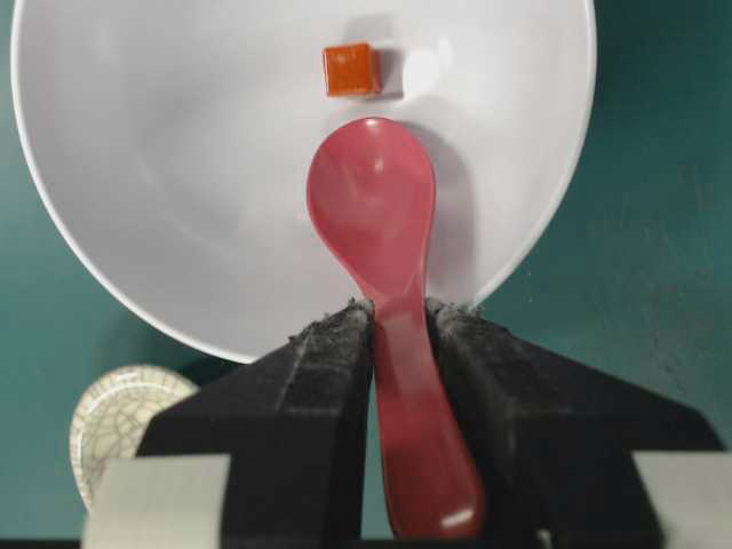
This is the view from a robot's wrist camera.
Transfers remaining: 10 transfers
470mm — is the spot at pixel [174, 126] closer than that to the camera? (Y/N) Y
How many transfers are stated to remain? There are 10 transfers remaining.
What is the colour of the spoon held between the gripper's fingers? The spoon is red.
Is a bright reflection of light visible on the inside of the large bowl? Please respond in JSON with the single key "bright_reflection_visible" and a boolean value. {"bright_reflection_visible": true}
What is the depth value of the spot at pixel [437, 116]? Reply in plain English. Depth: 231mm.
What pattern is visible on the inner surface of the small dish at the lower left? The inner surface of the small dish has a pattern of fine, crackle-like lines.
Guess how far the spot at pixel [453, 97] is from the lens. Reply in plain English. Looks like 227mm.
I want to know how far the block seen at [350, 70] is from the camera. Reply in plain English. I'd say 225mm.
